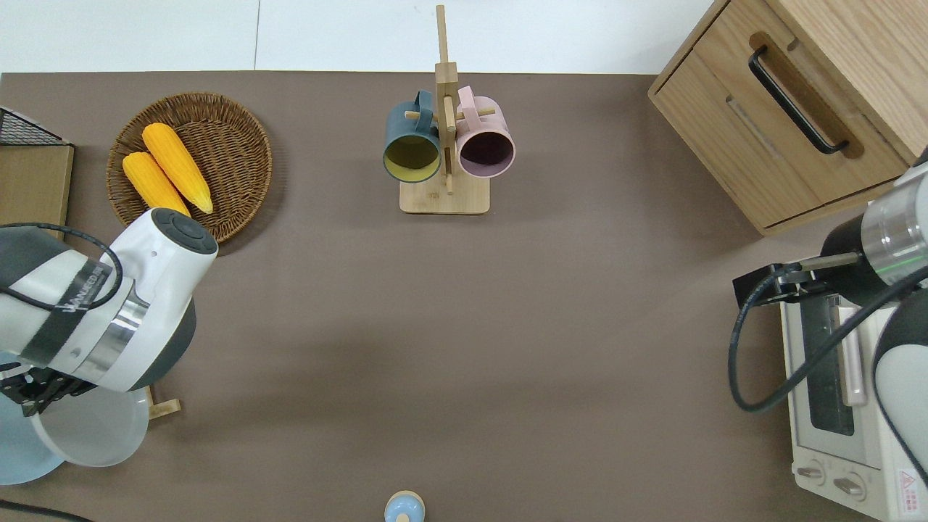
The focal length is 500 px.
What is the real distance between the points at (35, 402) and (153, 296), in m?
0.298
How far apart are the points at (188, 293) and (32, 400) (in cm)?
29.9
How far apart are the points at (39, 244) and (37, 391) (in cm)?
30.2
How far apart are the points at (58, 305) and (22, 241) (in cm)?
5.7
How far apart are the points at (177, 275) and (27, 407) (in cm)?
33.0
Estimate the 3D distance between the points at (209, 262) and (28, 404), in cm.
32.8
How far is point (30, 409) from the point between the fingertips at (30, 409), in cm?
1.8
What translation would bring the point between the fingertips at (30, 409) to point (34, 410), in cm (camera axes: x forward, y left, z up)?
-1.3, -1.6, 0.2
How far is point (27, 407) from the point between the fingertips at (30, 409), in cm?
2.4
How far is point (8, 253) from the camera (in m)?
0.385
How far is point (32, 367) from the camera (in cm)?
55.1
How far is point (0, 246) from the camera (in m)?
0.384
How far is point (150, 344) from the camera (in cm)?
44.0
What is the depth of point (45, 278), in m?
0.398
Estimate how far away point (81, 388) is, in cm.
62.6
